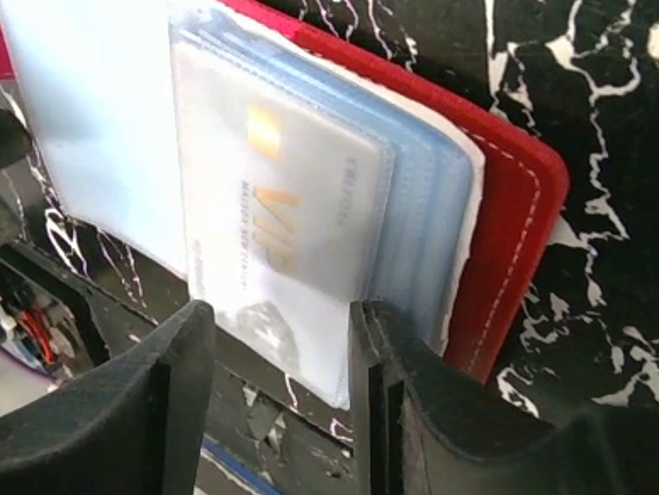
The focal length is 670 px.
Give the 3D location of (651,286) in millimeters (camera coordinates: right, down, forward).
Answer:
(54, 6, 112)

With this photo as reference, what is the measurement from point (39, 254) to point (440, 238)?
0.257 m

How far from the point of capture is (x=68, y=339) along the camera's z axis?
0.342 metres

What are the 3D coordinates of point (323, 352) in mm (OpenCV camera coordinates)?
(-2, 26, 168)

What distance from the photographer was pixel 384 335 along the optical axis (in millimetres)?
117

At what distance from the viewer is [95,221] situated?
0.703 ft

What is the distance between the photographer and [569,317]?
12.7 centimetres

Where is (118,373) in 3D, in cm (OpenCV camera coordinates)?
(-3.1, 1.8, 9.8)

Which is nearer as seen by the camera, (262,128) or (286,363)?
(262,128)

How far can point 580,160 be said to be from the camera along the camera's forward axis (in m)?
0.108

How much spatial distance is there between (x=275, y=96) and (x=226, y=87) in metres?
0.013

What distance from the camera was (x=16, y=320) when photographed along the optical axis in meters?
0.375

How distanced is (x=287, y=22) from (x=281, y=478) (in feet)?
0.671

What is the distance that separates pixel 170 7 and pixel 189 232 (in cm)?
6.0

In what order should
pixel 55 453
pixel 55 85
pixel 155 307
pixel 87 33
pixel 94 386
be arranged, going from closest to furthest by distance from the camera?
1. pixel 55 453
2. pixel 94 386
3. pixel 87 33
4. pixel 55 85
5. pixel 155 307

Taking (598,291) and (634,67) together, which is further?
(598,291)

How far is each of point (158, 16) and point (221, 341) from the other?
12.6 cm

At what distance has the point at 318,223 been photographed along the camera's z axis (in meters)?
0.141

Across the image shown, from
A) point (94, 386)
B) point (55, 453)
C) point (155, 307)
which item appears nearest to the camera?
point (55, 453)

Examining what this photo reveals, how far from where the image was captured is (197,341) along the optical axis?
5.07 inches

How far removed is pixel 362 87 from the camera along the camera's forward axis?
11.9 cm

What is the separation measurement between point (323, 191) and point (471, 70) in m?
0.038

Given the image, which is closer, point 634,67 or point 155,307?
point 634,67
